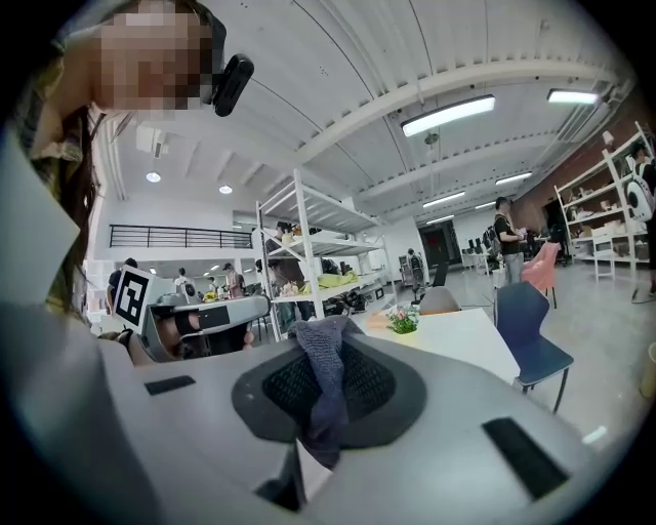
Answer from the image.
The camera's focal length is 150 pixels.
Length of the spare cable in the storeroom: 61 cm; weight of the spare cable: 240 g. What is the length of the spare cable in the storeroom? The spare cable is 61 cm long.
Check: the spot at pixel (221, 231) nearer than 3 m to camera? Return a boolean. false
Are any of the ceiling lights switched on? Yes, several are.
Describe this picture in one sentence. A fisheye view from a gripper holding a dark cloth shows a large, bright indoor workspace with white shelves, tables, chairs and several people.
Quick one: the white table at (461, 336) or the spot at pixel (456, 149), which is farther out from the camera? Reply in plain English. The spot at pixel (456, 149) is more distant.
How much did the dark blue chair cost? I can't tell the chair's price from the photo.
What's the distance between the spot at pixel (394, 164) and the white table at (461, 336), in metres? Reply in plain English. Around 3.01 m.
